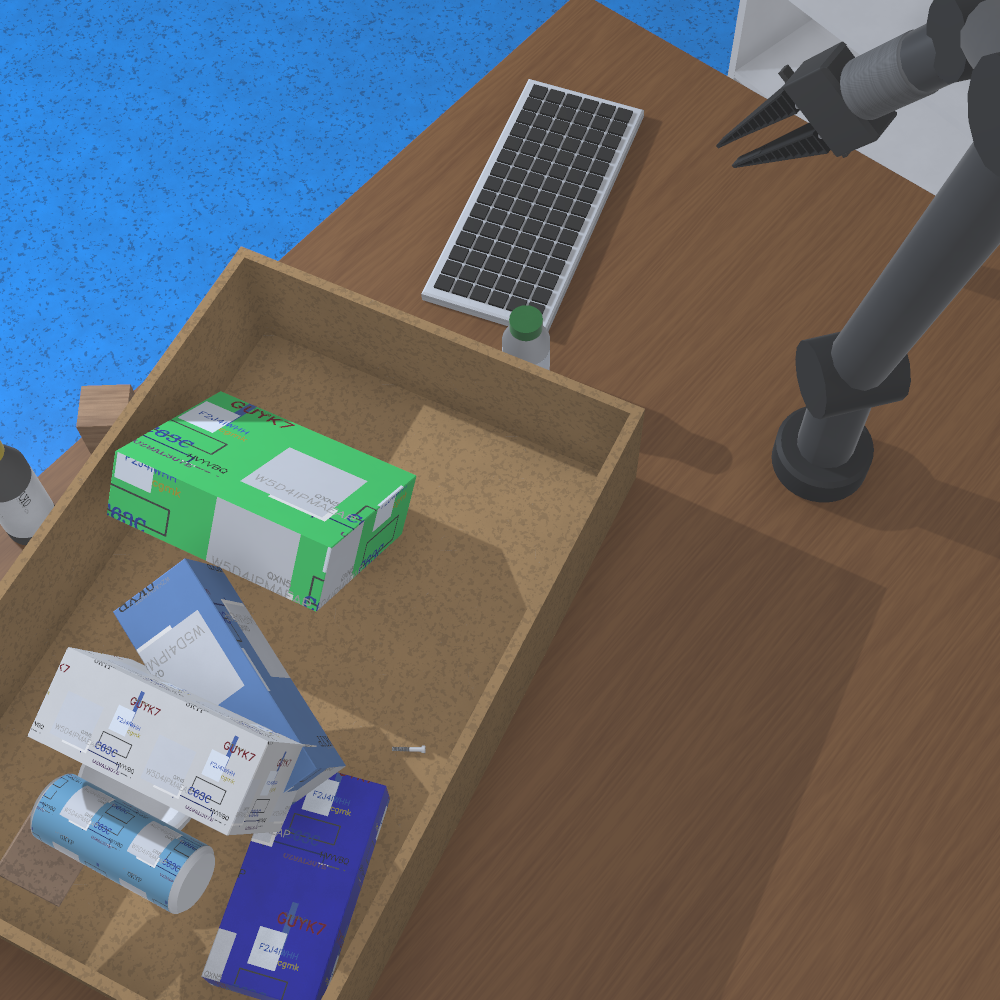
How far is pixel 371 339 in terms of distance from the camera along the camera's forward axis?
4.313ft

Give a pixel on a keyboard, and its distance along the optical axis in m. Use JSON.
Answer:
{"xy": [534, 205], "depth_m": 1.449}

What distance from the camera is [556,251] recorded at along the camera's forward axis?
55.97 inches

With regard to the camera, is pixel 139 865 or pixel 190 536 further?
pixel 190 536

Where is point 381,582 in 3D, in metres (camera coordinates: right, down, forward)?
(-0.105, 0.073, 1.272)

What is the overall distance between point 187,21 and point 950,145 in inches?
64.06

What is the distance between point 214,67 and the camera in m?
2.828

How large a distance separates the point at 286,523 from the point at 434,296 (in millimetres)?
358

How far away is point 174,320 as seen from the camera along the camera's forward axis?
2.545m

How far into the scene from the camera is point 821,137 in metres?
1.254

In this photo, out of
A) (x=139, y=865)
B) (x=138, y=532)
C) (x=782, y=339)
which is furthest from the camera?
(x=782, y=339)

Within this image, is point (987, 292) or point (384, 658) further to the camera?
point (987, 292)

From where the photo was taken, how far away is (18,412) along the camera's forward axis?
2461mm

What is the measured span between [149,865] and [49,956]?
0.092 metres

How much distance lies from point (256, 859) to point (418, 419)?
0.439 meters

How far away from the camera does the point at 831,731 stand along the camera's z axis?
120.2 cm

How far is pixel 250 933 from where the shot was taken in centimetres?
109.3

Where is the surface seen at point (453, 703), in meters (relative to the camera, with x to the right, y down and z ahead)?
(-0.039, 0.173, 1.217)
